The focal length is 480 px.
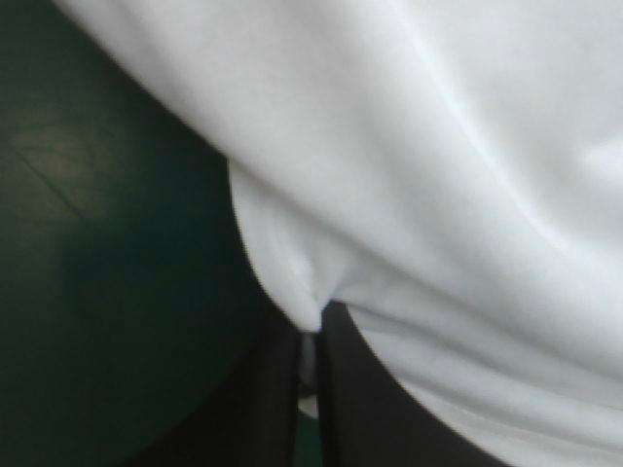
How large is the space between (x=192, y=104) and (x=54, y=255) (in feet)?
0.158

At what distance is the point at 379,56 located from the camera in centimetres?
9.4

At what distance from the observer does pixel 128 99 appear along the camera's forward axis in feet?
0.321

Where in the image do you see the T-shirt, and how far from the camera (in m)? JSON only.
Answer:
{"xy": [428, 174], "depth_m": 0.100}

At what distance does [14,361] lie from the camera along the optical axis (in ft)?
0.381

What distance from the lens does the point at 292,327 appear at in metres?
0.101

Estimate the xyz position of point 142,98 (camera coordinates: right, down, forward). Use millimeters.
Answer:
(-33, -22, 98)

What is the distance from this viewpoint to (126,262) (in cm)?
11.0

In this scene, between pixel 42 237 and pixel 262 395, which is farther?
pixel 42 237

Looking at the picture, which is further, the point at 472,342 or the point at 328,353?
the point at 472,342

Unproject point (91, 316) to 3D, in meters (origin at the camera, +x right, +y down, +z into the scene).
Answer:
(-0.051, 0.025, 0.114)

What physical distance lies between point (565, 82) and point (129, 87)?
0.091m

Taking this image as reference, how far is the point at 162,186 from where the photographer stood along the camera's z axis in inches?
4.11

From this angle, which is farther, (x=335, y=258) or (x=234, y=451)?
(x=335, y=258)

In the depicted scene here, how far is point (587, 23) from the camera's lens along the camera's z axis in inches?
3.96

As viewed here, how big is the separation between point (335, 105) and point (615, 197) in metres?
0.068

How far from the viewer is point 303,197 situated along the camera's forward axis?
0.329ft
